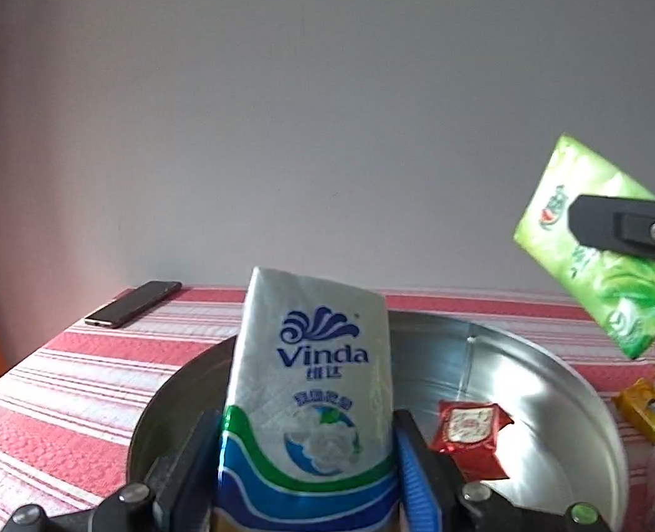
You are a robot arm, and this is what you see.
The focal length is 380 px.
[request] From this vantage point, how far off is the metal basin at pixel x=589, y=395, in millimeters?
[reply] 175
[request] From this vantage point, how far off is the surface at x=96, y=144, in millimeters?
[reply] 550
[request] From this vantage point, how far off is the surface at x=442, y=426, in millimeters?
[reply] 214
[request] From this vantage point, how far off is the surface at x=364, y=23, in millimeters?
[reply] 457
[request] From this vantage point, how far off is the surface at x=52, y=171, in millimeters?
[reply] 572
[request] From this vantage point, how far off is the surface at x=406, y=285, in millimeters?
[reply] 555
